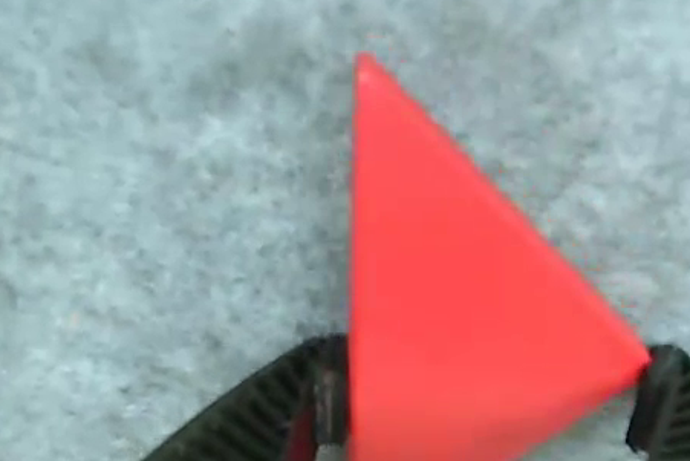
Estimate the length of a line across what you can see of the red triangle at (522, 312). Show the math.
Actual span ≈ 4.1 cm
Endpoints: (351, 309), (616, 314)
Span in the image = √((616 − 351)² + (314 − 309)²) = 265 px
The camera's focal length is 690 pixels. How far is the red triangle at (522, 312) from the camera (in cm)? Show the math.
Distance = focal length × actual span ÷ span in the image = 690 × 4.1 ÷ 265 = 10.7 cm
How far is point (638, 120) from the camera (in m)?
0.09
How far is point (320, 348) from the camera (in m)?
0.11
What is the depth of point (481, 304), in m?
0.10
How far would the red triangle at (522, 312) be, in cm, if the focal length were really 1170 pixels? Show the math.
Distance = focal length × actual span ÷ span in the image = 1170 × 4.1 ÷ 265 = 18.1 cm
